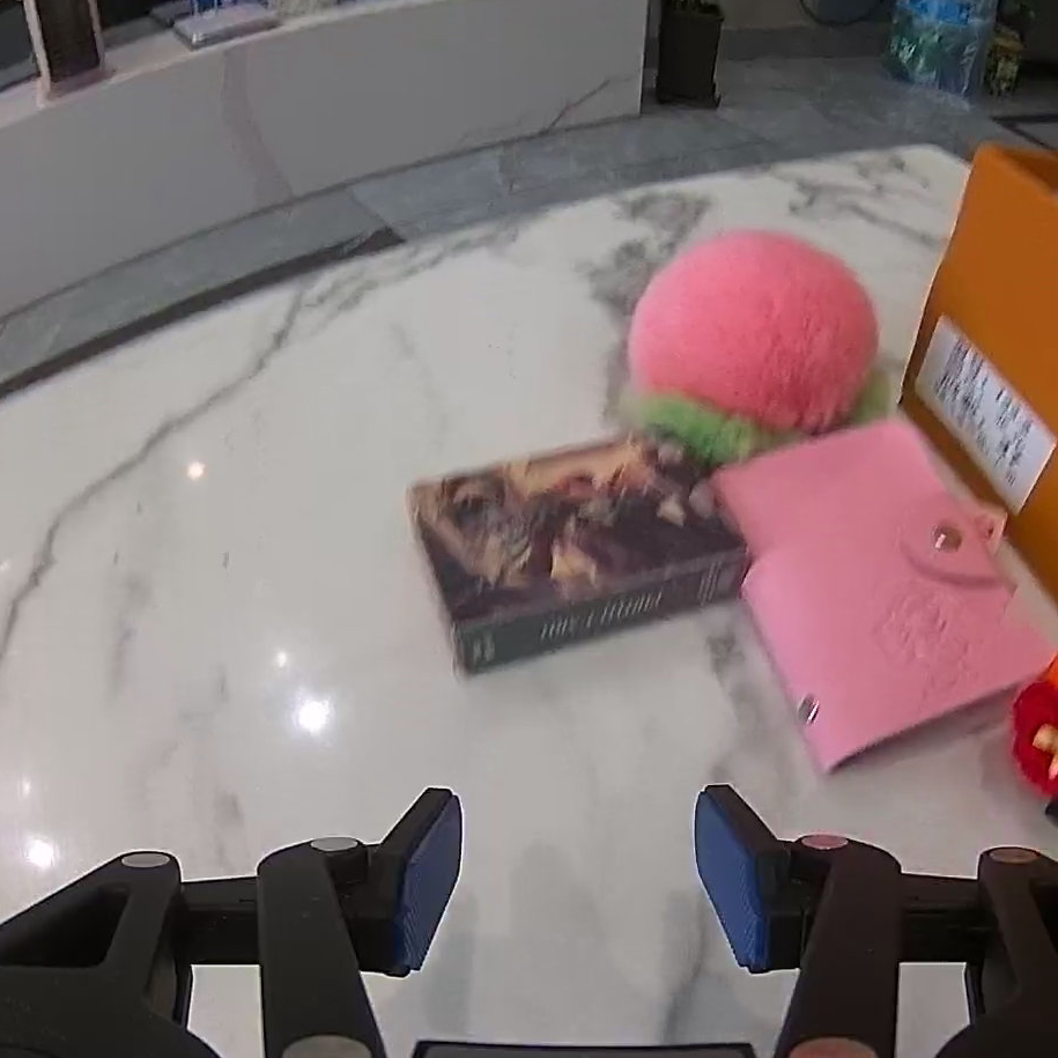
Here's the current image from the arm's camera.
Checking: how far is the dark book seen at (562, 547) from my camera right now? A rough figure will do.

About 0.24 metres.

